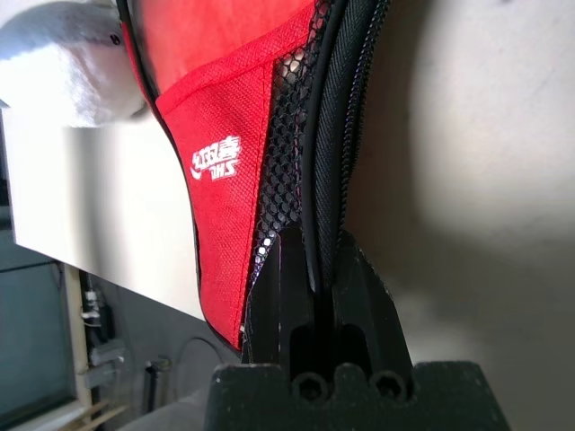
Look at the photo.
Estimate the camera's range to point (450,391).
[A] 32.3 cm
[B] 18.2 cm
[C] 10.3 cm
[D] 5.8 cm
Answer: D
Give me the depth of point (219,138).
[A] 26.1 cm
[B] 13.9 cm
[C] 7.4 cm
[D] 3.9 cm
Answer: B
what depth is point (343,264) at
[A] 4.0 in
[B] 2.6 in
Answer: A
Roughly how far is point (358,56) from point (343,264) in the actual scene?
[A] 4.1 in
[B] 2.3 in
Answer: B
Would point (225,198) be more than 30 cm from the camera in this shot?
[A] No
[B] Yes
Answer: A
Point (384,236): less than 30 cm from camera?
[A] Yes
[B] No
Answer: A
